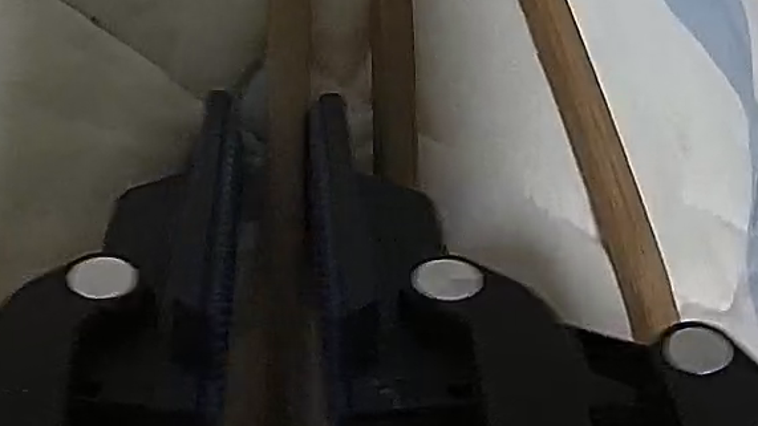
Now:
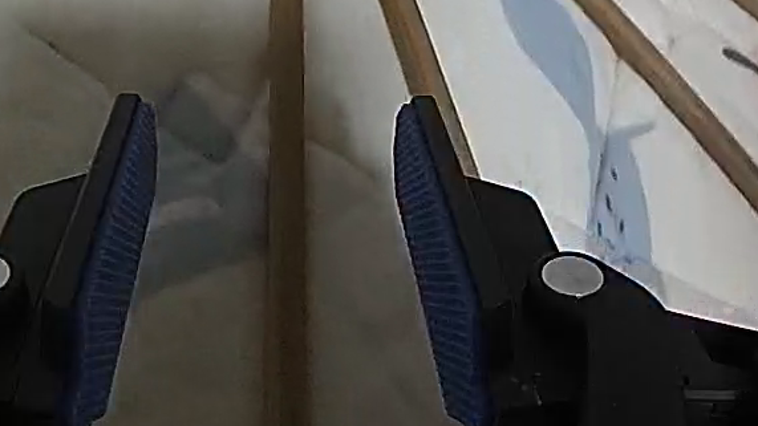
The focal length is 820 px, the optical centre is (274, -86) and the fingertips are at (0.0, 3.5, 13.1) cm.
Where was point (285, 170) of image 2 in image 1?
[394, 167]
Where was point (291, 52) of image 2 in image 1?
[396, 16]
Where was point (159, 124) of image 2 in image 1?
[230, 115]
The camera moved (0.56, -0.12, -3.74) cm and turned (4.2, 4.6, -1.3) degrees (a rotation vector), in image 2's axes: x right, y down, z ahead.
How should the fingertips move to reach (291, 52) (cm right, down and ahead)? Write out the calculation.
Match in image 1: (396, 16)
Lens distortion: small
Without the rotation = (396, 16) rotated by (-4.2, -4.6, 1.3) degrees = (327, 79)
Disparity in x = 327 - 291 = 36 px
Pixels from centre = 327 - 274 = 53 px
Depth = (focal length * move right - pixels from centre * move ahead) / disparity = (820 * 0.56 - 53 * (-3.74)) / 36 = (459.2 - (-198.22)) / 36 = 657.42 / 36 = 18.3 cm
Right of the camera = (x - centre x) * depth / focal length = (291 - 274) * 18.3 / 820 = 0.4 cm
Down from the camera = (y - centre y) * depth / focal length = (52 - (-86)) * 18.3 / 820 = 3.1 cm
Offset = (right, down, depth) - fingertips = (0.4, 3.1, 18.3) - (0.0, 3.5, 13.1) = (0.4, -0.4, 5.2) cm
Between the fingers? no
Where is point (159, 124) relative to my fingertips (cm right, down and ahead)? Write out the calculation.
Match in image 1: (230, 115)
Lens distortion: small
Without the rotation = (230, 115) rotated by (-4.2, -4.6, 1.3) degrees = (156, 180)
Disparity in y = 180 - 124 = 56 px
Pixels from centre = 180 - (-86) = 266 px
Depth = (focal length * move down - pixels from centre * move ahead) / disparity = (820 * (-0.12) - 266 * (-3.74)) / 56 = (-98.4 - (-994.84)) / 56 = 896.44 / 56 = 16.0 cm
Right of the camera = (x - centre x) * depth / focal length = (159 - 274) * 16.0 / 820 = -2.2 cm
Down from the camera = (y - centre y) * depth / focal length = (124 - (-86)) * 16.0 / 820 = 4.1 cm
Offset = (right, down, depth) - fingertips = (-2.2, 4.1, 16.0) - (0.0, 3.5, 13.1) = (-2.2, 0.6, 2.9) cm
Between the fingers? no
